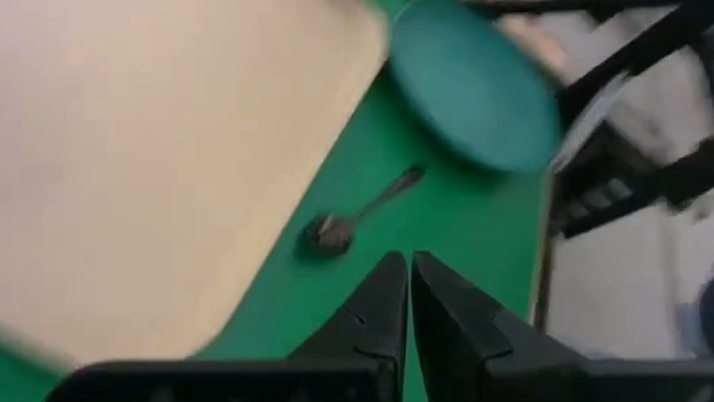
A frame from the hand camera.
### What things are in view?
A metal spoon, a teal plate, a large cream board or tray, a green surface, a dark frame and the black gripper are in view.

### Need depth of the point at (488, 128) from the camera. In mm, please. Reply in plain English.
Its depth is about 582 millimeters.

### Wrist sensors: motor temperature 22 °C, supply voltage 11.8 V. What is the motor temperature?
The motor temperature is 22 °C.

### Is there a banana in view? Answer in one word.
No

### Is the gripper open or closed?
The gripper is closed or very nearly closed.

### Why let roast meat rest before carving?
Resting helps the meat keep its juices when it is cut.

